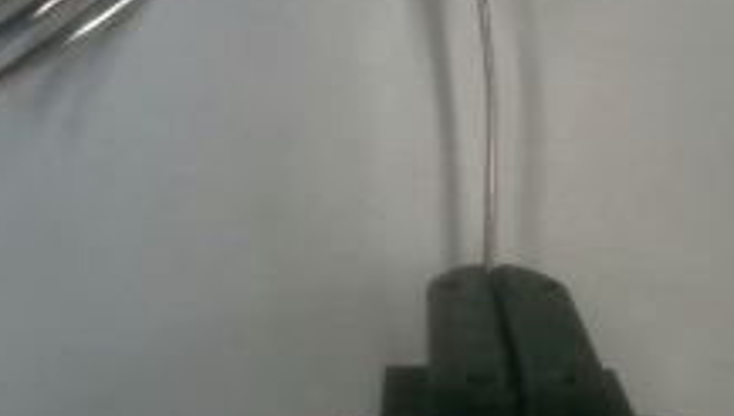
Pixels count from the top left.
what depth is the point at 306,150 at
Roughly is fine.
approximately 0.12 meters
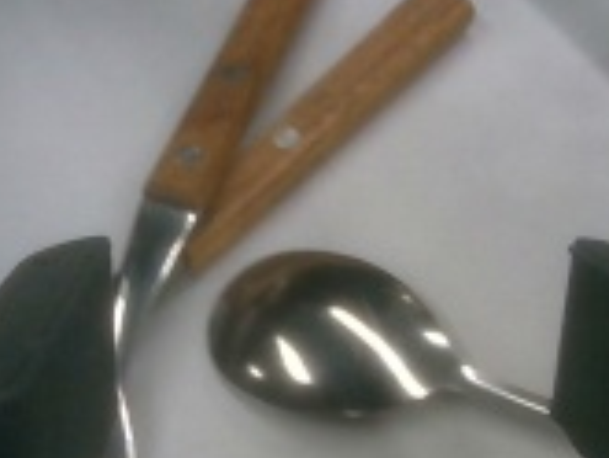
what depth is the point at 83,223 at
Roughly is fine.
approximately 0.19 meters
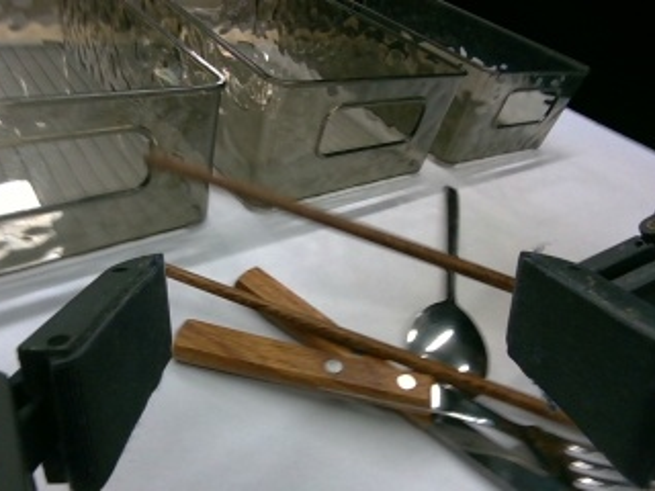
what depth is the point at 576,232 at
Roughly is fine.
approximately 0.32 meters
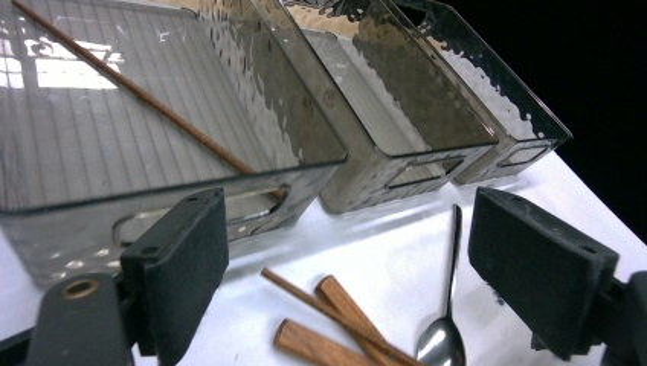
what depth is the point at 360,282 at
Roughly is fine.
approximately 0.23 meters
